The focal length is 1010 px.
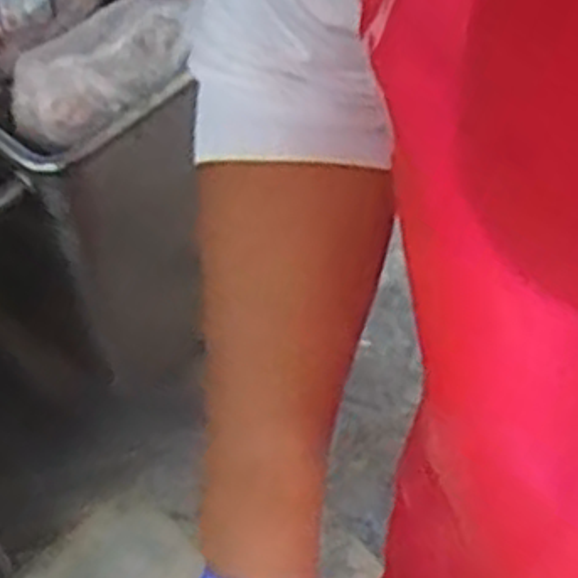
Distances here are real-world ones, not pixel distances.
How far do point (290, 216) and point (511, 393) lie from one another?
16.3 cm

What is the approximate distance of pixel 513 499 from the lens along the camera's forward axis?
1.276 feet

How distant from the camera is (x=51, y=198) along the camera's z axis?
1.07 metres

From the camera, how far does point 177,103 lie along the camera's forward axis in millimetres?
1112

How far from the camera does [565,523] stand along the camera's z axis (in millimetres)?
357

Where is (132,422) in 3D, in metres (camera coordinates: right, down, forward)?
(-0.244, 0.207, 1.554)

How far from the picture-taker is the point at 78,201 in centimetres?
105.3

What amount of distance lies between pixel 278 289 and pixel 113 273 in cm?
68.2

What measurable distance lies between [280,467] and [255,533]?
0.03 meters

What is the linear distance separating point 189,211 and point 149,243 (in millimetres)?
68

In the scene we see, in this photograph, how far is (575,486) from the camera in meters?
0.33

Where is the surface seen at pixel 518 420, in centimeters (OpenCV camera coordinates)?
(7.6, 4.4, 33.7)

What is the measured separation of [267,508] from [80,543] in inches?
44.40

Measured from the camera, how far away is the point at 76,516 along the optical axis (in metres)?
1.51

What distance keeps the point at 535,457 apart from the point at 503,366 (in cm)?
4.0

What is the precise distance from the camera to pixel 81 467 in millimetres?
1515

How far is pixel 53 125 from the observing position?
103.0cm

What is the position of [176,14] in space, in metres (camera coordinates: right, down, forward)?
(-0.118, -0.282, 1.088)
